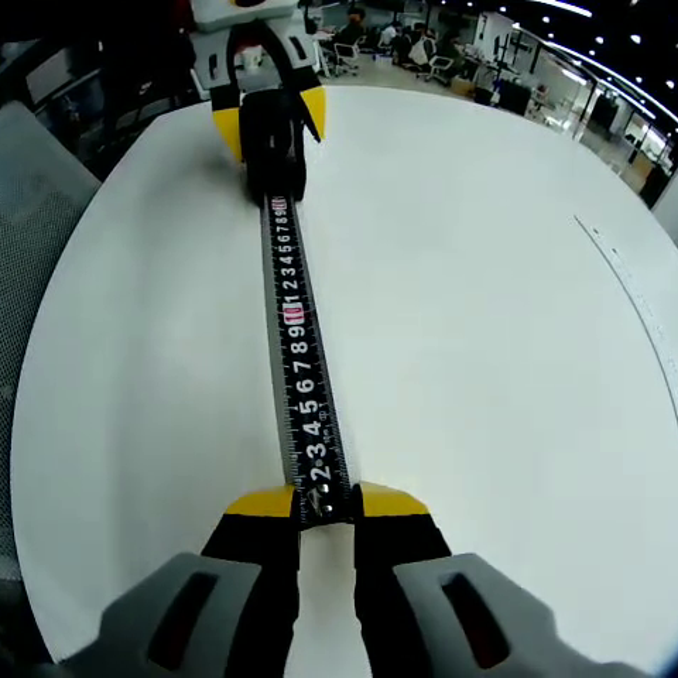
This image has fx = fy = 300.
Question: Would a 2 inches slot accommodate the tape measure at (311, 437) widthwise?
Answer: yes

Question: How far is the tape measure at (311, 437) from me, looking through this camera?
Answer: 4.9 inches

